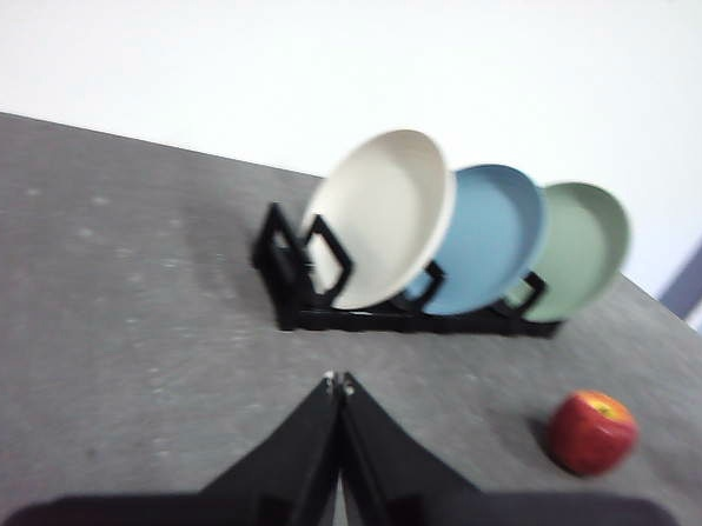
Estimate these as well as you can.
- What does the arm have to do, in the gripper's frame, to bring its fingertips to the red apple, in centimeters?
- 22.4 cm to the right; 21.4 cm down; 28.3 cm forward
